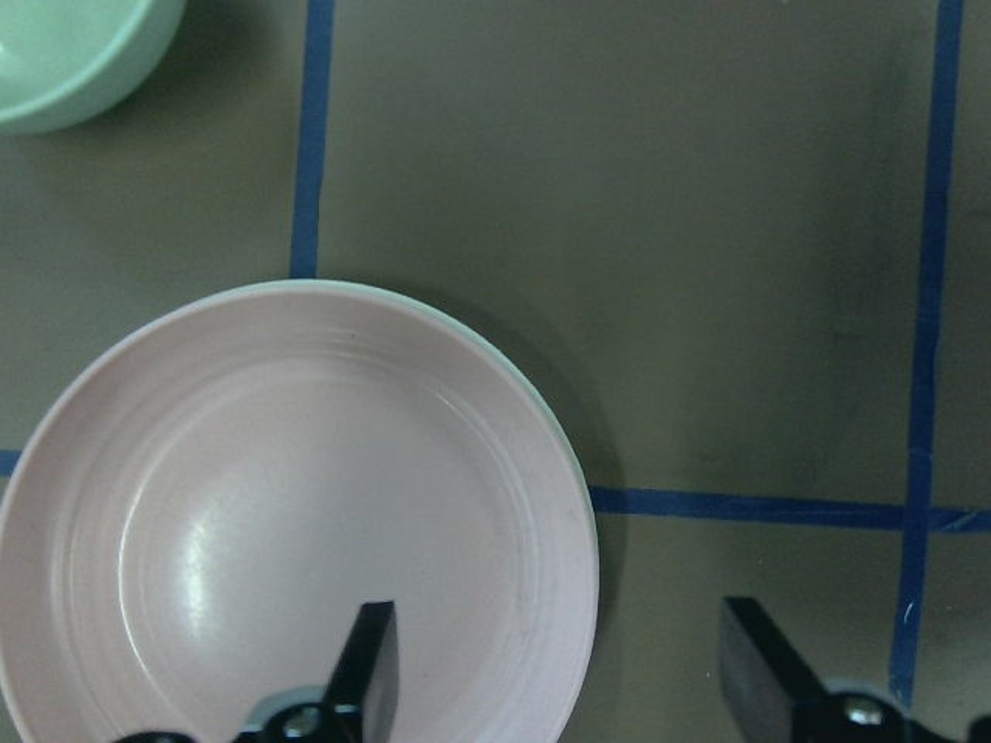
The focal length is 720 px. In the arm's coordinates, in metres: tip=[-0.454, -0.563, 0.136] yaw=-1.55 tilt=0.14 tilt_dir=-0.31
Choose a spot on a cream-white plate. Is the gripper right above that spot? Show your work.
Cream-white plate: pixel (294, 452)
Where the gripper would land: (517, 528)
Gap right in the image ≈ -0.087 m
Gap up in the image ≈ 0.031 m
Image right, in the arm's axes = (cos(yaw), sin(yaw)) = (cos(-1.55), sin(-1.55)) = (0.021, -1.000)
Image up, in the arm's axes = (-sin(yaw), cos(yaw)) = (1.000, 0.021)
Move = gap right * image right + gap up * image up = -0.087 * (0.021, -1.000) + 0.031 * (1.000, 0.021) = (0.029, 0.088) m
Target = tip + move = (-0.454, -0.563) + (0.029, 0.088) = (-0.425, -0.475) m
Distance to move = sqrt(0.029^2 + 0.088^2) = 0.093 m
Lined up (within 0.02 m)? 0.093 >= 0.02, so no
